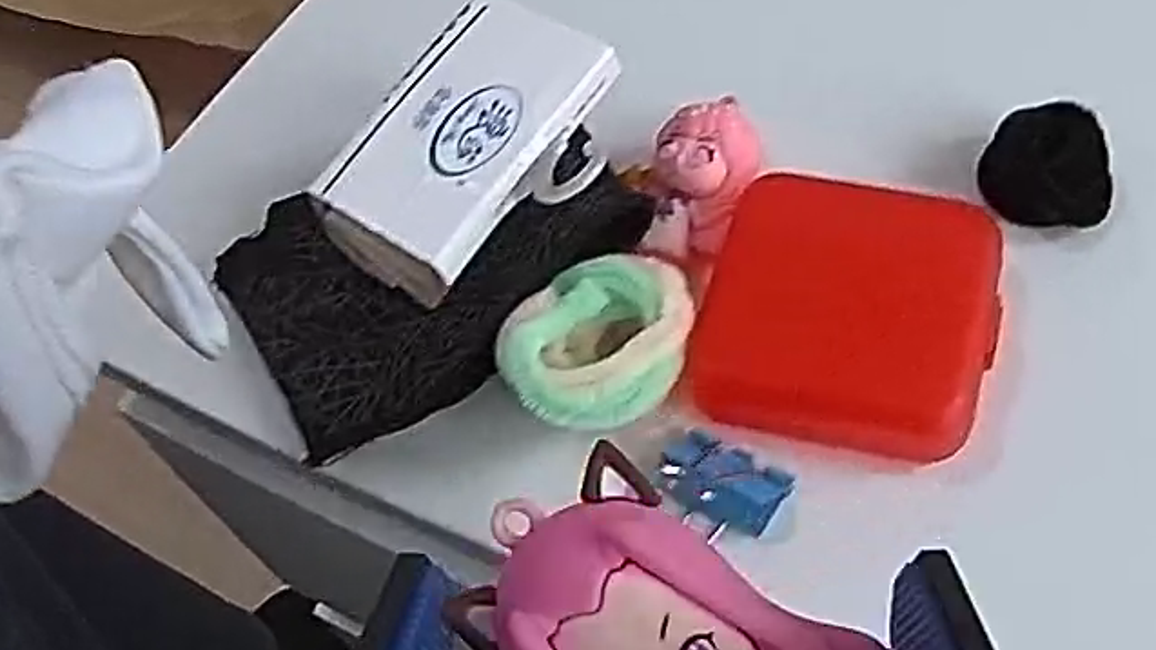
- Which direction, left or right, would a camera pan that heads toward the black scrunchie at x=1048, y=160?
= right
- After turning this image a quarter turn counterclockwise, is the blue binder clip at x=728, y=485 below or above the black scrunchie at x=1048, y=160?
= below
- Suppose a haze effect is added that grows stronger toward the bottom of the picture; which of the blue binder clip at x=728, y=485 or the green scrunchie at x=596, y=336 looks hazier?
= the blue binder clip
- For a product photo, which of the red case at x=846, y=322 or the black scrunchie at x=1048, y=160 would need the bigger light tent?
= the red case
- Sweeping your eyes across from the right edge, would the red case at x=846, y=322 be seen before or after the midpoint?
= before
